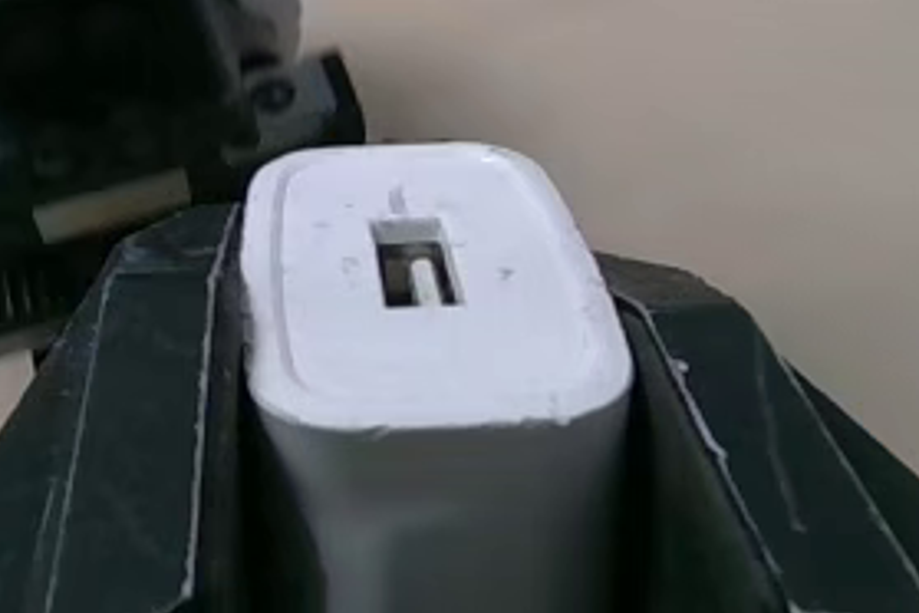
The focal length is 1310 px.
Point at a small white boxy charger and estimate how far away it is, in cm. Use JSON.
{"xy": [436, 344], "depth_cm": 7.3}
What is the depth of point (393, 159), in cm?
9.1
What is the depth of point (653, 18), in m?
0.304
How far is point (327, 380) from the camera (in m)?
0.071
